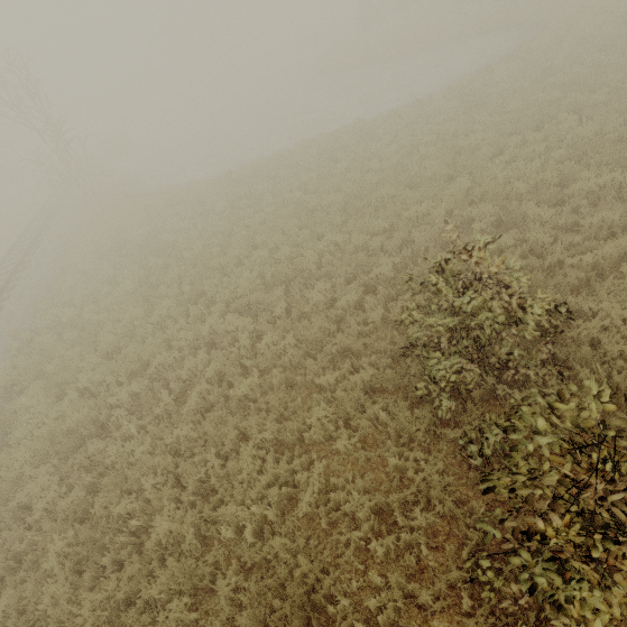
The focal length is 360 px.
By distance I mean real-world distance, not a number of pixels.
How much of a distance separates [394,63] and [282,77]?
20787mm

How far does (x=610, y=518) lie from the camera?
107 inches

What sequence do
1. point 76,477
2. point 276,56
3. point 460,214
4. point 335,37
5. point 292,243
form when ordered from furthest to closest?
point 276,56
point 335,37
point 292,243
point 460,214
point 76,477

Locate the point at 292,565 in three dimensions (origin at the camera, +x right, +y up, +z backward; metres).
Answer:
(-0.28, -3.33, -4.60)

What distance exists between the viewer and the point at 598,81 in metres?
12.6

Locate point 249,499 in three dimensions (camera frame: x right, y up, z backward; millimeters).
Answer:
(-1008, -2930, -5512)

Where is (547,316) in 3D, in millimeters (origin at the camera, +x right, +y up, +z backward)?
(3115, -54, -4826)

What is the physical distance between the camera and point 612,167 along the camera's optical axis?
27.6ft

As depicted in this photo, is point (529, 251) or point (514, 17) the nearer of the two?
point (529, 251)

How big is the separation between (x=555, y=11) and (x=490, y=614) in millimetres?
29421

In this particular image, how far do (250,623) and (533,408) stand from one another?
410 centimetres

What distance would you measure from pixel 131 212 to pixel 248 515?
17.9 metres

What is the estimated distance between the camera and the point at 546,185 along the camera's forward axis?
358 inches

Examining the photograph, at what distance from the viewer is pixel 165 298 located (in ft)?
34.1

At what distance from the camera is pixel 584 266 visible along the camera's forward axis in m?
6.82

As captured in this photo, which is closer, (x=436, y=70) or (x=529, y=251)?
(x=529, y=251)

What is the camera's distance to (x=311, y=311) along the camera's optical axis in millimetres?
8414

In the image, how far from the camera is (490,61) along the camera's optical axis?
20.1 m

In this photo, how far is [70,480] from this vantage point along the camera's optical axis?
6.91m

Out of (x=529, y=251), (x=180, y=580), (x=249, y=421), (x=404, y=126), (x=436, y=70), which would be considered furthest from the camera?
(x=436, y=70)
